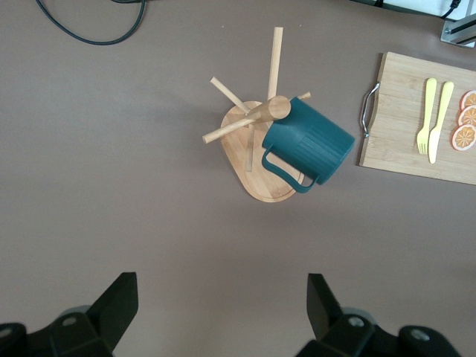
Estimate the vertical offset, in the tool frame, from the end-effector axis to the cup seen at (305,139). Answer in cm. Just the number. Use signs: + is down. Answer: -9.7
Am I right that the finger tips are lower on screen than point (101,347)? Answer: no
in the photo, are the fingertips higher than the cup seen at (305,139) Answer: no
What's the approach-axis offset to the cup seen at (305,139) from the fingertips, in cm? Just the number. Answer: 20.1
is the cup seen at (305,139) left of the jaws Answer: no
